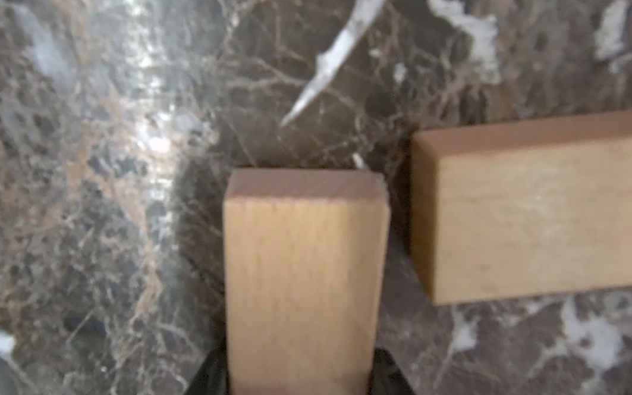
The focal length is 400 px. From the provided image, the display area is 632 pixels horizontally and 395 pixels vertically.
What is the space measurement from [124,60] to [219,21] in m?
0.019

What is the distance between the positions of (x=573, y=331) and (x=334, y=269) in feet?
0.234

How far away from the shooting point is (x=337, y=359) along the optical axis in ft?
0.279

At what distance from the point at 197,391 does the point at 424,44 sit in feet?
0.252

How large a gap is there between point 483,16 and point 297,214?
0.049 metres

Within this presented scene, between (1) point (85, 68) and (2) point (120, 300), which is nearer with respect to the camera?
(1) point (85, 68)

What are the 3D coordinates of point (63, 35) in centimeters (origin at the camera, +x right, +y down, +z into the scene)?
(-4.6, -2.7, 6.8)

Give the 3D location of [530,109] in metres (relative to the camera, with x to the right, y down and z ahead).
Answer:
(0.043, -0.017, 0.082)

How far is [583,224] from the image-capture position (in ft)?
0.255

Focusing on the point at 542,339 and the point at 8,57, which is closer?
the point at 8,57

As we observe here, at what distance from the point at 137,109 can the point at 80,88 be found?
11mm

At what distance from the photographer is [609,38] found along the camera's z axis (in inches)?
3.05

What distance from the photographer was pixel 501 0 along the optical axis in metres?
0.072

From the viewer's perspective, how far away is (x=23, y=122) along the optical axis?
2.91 inches

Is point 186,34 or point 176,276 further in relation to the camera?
point 176,276

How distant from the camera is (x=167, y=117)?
76 millimetres

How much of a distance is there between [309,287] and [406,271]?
29 mm

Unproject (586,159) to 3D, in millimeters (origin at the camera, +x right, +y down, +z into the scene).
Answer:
(47, -7, 72)

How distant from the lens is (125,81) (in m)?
0.072

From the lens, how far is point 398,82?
0.253 ft

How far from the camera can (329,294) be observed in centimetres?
7.9
